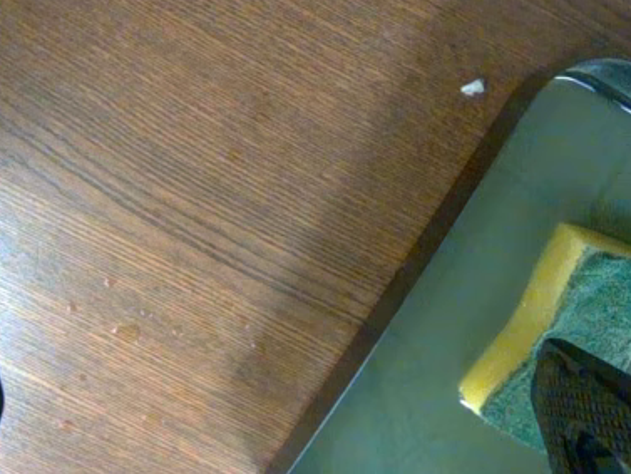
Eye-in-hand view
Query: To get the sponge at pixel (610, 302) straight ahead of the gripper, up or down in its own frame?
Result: down
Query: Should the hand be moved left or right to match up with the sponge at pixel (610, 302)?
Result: right
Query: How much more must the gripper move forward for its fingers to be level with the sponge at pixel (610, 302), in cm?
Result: 10.4 cm
